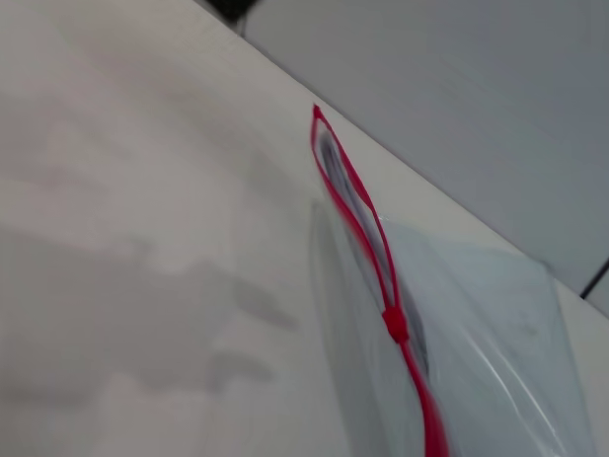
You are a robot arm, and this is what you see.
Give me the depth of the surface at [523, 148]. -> ~41.6 cm
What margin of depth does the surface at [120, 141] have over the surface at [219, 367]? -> ~12.0 cm
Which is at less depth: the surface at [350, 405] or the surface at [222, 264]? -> the surface at [350, 405]
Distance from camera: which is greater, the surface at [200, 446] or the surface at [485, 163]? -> the surface at [485, 163]
